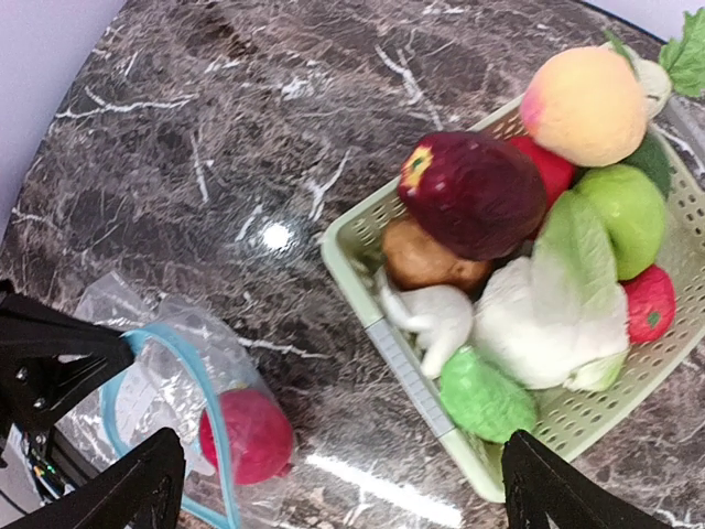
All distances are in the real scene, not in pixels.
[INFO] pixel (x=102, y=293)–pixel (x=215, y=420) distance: 11.1 in
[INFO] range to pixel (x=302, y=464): 11.5 in
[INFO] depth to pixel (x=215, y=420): 6.7 in
